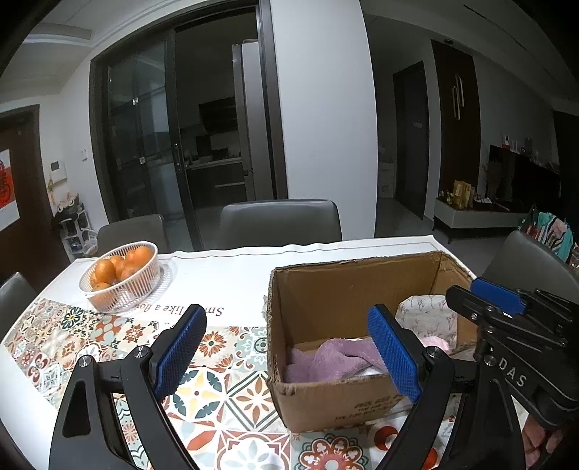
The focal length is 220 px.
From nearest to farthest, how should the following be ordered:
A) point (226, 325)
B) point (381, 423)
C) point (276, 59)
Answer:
point (381, 423) < point (226, 325) < point (276, 59)

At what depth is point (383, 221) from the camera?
255.0 centimetres

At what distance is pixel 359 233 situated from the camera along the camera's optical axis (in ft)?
4.940

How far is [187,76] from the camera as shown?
250.7 cm

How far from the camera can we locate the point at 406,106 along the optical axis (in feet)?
7.773

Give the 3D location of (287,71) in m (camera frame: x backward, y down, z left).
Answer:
(-1.021, -1.031, -0.005)

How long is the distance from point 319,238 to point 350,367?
0.467 m

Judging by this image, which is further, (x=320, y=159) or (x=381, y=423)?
(x=320, y=159)

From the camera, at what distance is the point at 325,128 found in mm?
1187

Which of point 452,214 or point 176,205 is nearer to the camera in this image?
point 176,205

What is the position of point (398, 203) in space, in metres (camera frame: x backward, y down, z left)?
(-3.119, -0.659, -1.742)

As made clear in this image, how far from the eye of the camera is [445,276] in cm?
24.4

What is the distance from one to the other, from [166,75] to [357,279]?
1750mm

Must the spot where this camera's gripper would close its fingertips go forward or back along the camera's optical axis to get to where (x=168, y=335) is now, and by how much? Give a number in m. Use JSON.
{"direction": "back", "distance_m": 0.049}

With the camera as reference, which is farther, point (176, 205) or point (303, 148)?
point (176, 205)

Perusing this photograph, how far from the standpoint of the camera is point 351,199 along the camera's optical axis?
1.393 m

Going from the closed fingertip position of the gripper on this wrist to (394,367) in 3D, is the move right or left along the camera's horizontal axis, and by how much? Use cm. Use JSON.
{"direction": "right", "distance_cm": 4.6}

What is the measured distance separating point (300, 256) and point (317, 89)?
3.560 feet

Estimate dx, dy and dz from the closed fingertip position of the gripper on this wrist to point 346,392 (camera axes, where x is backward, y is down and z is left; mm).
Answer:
(-3, 73, -44)

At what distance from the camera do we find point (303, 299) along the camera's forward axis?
27.3cm

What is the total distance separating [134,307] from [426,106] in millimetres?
3094

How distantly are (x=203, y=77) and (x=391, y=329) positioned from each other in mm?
3863

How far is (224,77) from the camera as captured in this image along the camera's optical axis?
2.563 meters

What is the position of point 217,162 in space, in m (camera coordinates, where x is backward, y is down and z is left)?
(-3.062, -1.258, 1.040)

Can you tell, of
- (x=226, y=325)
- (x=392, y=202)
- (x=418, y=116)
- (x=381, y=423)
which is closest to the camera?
(x=381, y=423)

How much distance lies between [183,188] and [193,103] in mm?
2370

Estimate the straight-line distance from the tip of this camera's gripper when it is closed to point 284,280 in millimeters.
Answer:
128
